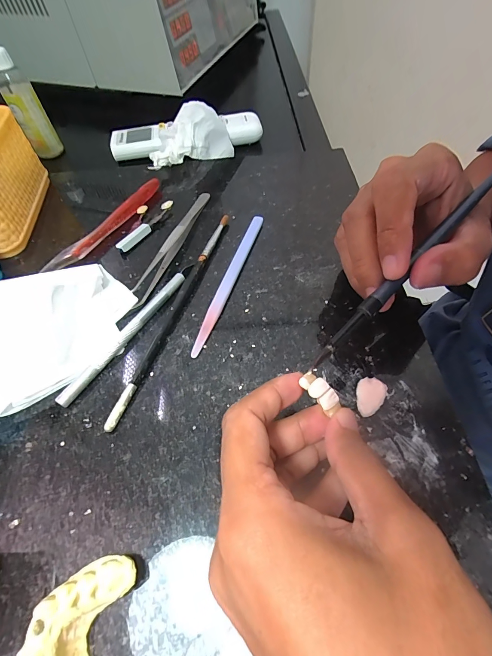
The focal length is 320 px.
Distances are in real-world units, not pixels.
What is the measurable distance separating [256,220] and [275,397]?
17.8 centimetres

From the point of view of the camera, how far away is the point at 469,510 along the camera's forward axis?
14.8 cm

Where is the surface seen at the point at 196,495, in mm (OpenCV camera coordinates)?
(-25, 85, 159)

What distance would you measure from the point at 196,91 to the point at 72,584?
1.800 ft

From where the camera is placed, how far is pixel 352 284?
18.6 cm

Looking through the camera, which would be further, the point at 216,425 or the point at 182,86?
the point at 182,86

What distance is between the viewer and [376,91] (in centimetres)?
99.9

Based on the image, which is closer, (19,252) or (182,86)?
(19,252)

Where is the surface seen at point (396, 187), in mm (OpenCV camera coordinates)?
(70, -65, 148)

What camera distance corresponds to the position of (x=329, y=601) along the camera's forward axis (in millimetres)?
82

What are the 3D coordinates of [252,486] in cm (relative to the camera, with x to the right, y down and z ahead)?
(0.2, 5.3, 10.4)

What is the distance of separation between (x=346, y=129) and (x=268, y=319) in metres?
1.075

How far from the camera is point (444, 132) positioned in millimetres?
1152

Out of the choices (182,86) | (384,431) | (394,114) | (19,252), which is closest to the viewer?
(384,431)

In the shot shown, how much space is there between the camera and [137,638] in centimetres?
13.0

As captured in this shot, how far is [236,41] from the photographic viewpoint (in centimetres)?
52.9

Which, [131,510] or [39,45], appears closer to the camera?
[131,510]

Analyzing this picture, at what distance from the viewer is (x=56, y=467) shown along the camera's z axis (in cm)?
17.1

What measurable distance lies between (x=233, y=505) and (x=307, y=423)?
0.060 metres

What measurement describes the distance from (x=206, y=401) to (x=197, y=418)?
1.1 centimetres

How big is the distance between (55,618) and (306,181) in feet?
1.117

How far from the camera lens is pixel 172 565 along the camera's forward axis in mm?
143

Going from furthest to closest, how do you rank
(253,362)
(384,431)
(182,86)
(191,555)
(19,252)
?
1. (182,86)
2. (19,252)
3. (253,362)
4. (384,431)
5. (191,555)
